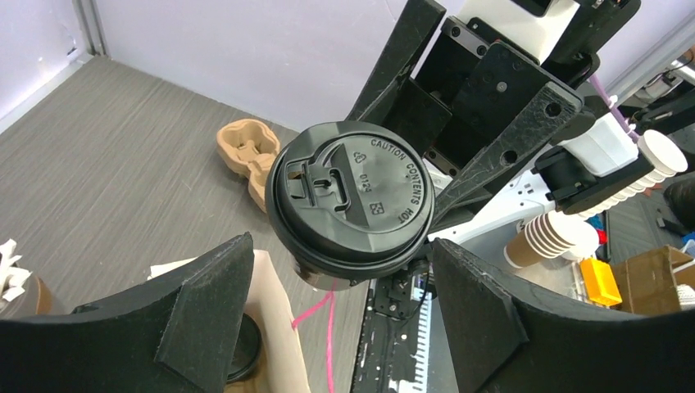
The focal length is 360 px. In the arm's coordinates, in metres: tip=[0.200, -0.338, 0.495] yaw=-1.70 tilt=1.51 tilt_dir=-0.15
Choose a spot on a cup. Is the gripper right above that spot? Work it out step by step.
Cup: at (352, 196)
Where the gripper would land: (334, 252)
Gap right in the picture: about 0.007 m
Gap up in the picture: about 0.028 m
Picture right, in the arm's axes = (cos(yaw), sin(yaw)) = (cos(-1.70), sin(-1.70)) = (-0.129, -0.992)
Picture up, in the arm's axes = (-sin(yaw), cos(yaw)) = (0.992, -0.129)
Move = gap right * picture right + gap up * picture up = 0.007 * (-0.129, -0.992) + 0.028 * (0.992, -0.129) = (0.027, -0.011) m
Target = tip + move = (0.200, -0.338) + (0.027, -0.011) = (0.227, -0.349) m
Distance to move = sqrt(0.027^2 + (-0.011)^2) = 0.029 m
Lined up (within 0.02 m)? 0.029 >= 0.02, so no
